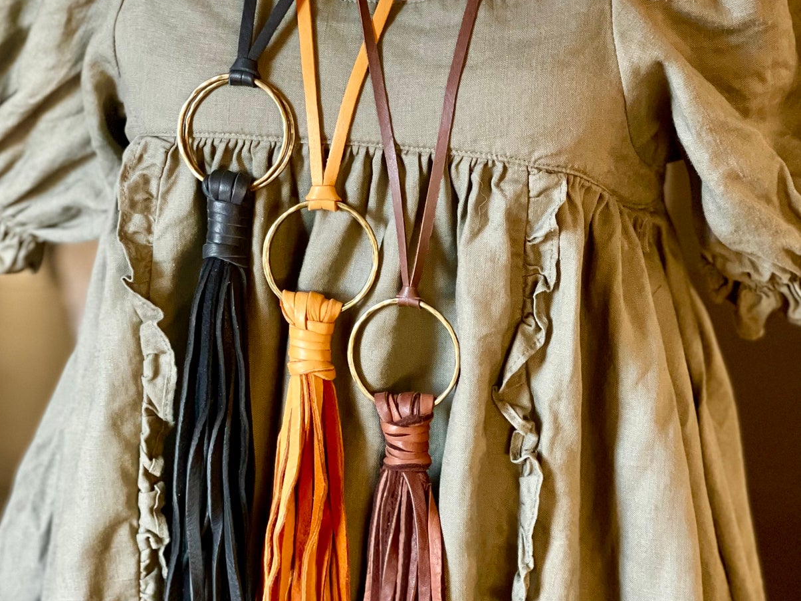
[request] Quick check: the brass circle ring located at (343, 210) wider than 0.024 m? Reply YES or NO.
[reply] YES
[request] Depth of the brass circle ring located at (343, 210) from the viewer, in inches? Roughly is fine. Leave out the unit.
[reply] 27
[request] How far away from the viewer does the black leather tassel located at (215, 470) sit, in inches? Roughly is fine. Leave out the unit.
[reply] 27
